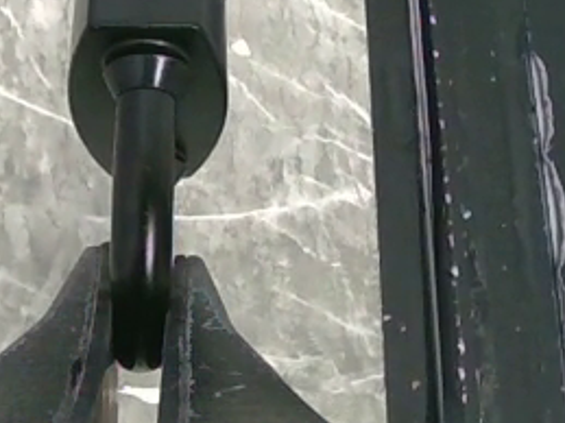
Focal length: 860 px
Prompt: What distance is the spot at pixel (217, 278) from the camera at?
Response: 40.1 centimetres

Prompt: Depth of the spot at pixel (114, 77) from the viewer?
Response: 12.0 centimetres

Prompt: What's the z-distance of the spot at pixel (151, 378) from the camera?
Response: 9.1 centimetres

Prompt: does the spot at pixel (465, 136) exceed 60 centimetres in distance from the camera
Response: No

